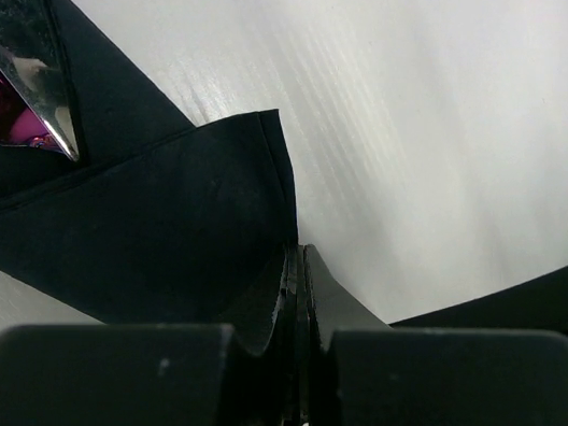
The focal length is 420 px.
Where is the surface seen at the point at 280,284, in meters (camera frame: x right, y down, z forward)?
(-0.001, 0.018, 0.108)

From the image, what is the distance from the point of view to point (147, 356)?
0.112 ft

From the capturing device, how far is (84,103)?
0.455 ft

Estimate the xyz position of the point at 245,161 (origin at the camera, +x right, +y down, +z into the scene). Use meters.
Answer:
(-0.015, -0.020, 0.170)

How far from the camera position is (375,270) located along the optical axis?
21.3 centimetres

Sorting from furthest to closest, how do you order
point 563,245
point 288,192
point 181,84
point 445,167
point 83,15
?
1. point 563,245
2. point 445,167
3. point 288,192
4. point 181,84
5. point 83,15

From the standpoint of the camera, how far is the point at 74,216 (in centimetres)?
14.0

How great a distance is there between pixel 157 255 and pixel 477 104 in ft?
0.649

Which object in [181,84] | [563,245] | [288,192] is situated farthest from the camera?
[563,245]

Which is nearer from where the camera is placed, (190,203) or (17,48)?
(17,48)

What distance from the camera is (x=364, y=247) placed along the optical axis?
208 mm

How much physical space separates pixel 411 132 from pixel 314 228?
0.076 m

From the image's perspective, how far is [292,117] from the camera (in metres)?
0.181

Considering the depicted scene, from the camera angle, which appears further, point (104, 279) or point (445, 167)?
point (445, 167)

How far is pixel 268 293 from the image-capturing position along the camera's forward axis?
10.1cm

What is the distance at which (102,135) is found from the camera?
5.60 inches

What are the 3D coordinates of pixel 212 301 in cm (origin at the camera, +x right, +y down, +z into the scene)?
(-2.8, 3.5, 16.9)

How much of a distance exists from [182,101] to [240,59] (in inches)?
1.18

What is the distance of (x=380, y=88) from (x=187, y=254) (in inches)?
4.76

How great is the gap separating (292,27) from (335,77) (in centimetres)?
2.9

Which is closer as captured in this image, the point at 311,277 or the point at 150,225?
the point at 311,277

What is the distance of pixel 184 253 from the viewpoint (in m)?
0.160

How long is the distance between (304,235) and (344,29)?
3.77 inches
